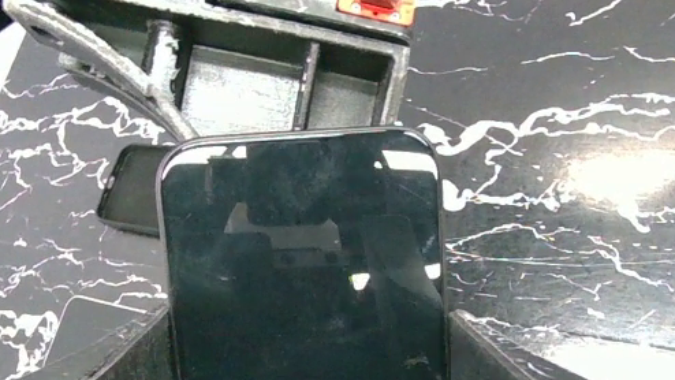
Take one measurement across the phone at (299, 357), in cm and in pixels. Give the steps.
Physical span: about 6.6 cm
Endpoints: (177, 365), (447, 349)
Span in pixels = sqrt((447 - 177)^2 + (365 - 349)^2) = 270 px
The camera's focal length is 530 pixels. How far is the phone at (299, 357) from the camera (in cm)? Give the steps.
Depth = focal length * physical span / span in pixels = 530 * 6.6 / 270 = 13.0 cm
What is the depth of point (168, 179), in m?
0.125
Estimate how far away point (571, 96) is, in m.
0.332
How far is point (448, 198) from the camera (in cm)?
34.2
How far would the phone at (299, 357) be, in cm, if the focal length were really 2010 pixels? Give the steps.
Depth = focal length * physical span / span in pixels = 2010 * 6.6 / 270 = 49.1 cm
